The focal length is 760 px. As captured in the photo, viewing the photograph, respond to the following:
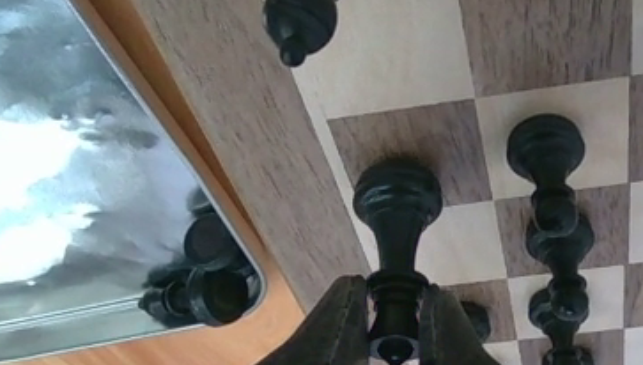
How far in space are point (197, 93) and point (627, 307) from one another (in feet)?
0.407

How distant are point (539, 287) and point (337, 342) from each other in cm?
9.8

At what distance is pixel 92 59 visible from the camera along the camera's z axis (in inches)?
6.91

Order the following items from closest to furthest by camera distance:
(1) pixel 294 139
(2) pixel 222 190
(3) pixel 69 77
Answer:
(1) pixel 294 139
(3) pixel 69 77
(2) pixel 222 190

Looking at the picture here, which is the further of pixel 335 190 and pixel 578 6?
pixel 335 190

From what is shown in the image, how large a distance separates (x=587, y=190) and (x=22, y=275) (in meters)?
0.168

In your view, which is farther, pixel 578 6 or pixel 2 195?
pixel 2 195

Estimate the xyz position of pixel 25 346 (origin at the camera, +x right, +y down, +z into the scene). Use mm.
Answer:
(-95, 54, 261)

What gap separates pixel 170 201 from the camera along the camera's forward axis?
21.0 cm

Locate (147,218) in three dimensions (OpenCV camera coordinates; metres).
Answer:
(-0.046, 0.010, 0.216)

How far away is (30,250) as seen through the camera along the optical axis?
23.0cm

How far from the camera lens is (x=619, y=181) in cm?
15.9

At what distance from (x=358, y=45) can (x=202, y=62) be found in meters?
0.029

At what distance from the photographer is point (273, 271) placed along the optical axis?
235mm

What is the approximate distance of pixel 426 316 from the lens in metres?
0.123

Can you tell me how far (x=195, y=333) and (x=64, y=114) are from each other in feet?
0.339

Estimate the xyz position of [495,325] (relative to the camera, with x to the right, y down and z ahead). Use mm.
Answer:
(48, 39, 204)

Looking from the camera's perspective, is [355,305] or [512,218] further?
[512,218]

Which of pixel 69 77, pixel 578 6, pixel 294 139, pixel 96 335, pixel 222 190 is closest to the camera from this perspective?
pixel 578 6

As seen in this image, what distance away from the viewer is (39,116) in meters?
0.190

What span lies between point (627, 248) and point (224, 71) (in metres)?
0.103

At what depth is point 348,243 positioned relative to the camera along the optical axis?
18.3 centimetres

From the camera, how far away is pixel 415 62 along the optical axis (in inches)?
5.54
